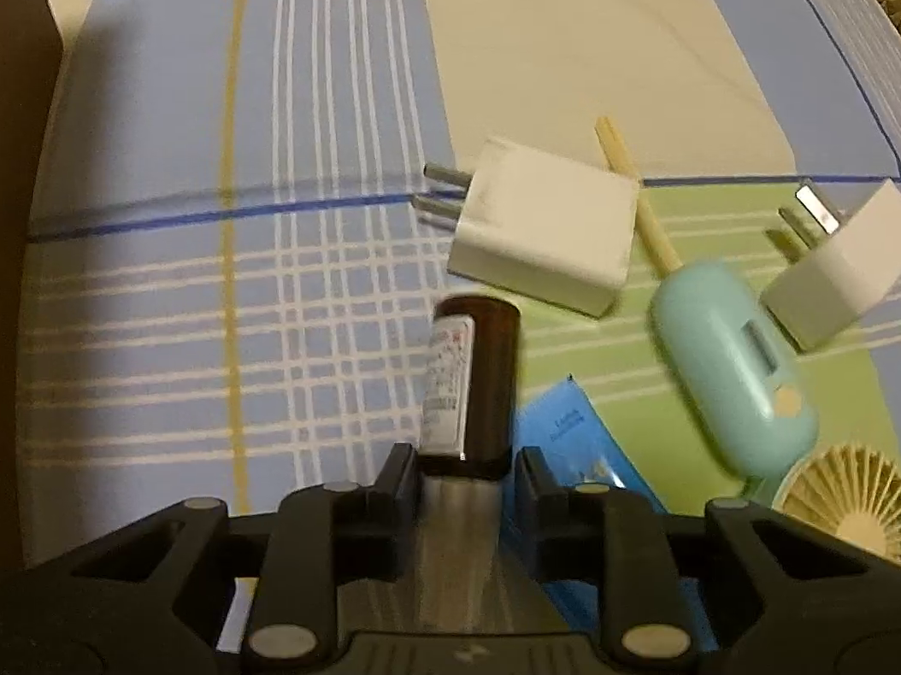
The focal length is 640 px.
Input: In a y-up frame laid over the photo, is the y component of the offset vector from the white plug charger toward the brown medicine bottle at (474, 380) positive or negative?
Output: negative
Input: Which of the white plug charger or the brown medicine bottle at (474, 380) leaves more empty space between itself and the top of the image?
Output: the brown medicine bottle
